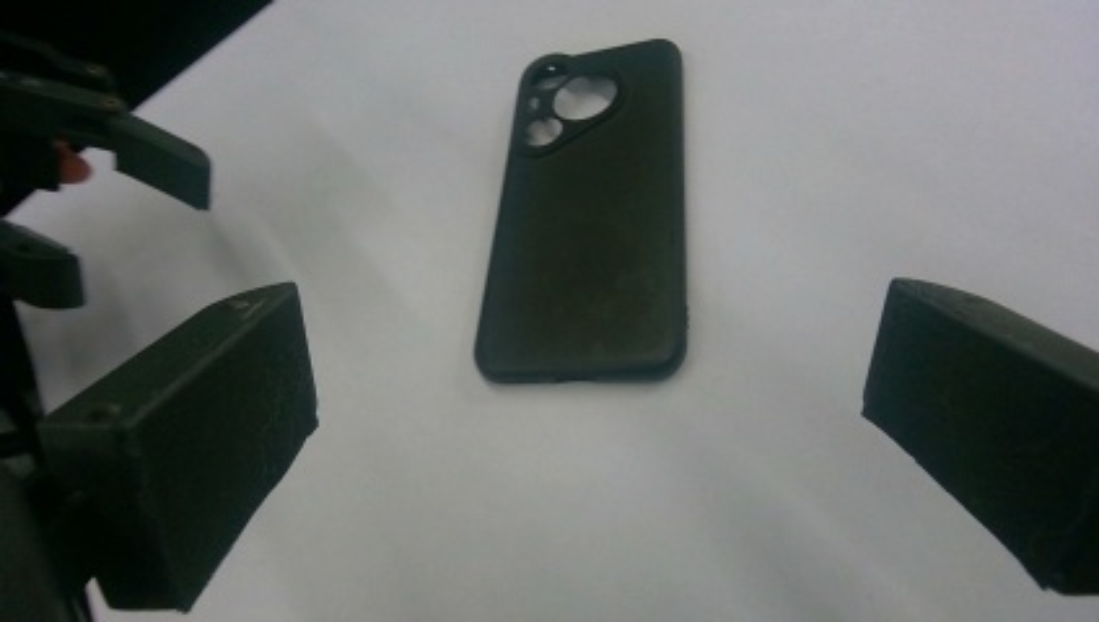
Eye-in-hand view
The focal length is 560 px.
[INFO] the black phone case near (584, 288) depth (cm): 20.7
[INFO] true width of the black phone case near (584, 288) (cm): 7.6
